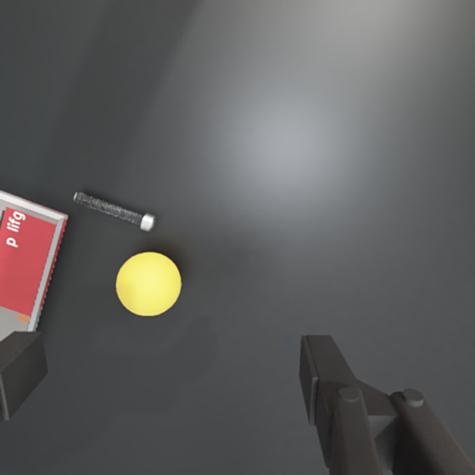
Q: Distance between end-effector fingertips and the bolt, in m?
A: 0.158 meters.
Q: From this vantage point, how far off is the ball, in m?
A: 0.240 meters.
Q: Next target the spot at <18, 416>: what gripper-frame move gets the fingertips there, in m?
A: Left: 0.161 meters / down: 0.153 meters / forward: 0.147 meters.
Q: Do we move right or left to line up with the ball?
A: Left.
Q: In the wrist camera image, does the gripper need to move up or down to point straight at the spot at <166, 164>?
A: Up.
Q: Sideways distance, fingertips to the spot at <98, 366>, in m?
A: Left: 0.091 meters.
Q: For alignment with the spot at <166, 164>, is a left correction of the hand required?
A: Yes.
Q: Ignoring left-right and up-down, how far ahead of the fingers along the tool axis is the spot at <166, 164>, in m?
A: 0.154 meters.
